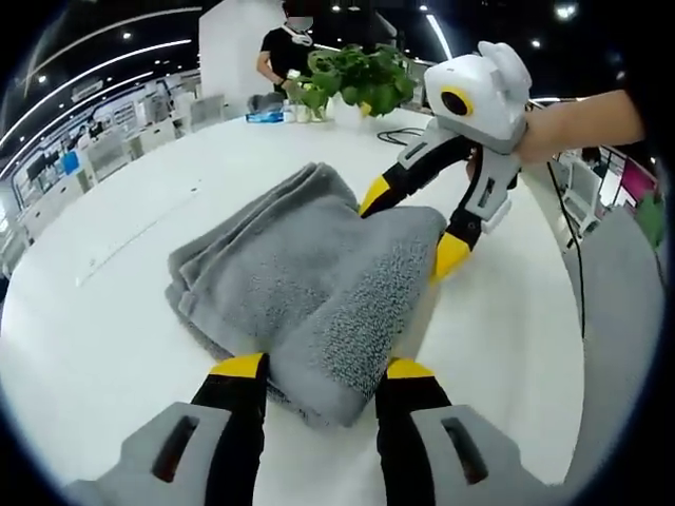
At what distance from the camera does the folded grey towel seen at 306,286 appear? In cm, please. 14.1 cm
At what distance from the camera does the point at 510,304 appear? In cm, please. 16.5 cm
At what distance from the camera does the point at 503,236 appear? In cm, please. 24.5 cm
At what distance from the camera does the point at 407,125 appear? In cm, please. 75.1 cm
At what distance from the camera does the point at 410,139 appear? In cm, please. 56.0 cm
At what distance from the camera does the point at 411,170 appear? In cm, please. 18.7 cm
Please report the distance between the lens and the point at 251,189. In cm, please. 29.6 cm
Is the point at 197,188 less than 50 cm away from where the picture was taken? yes
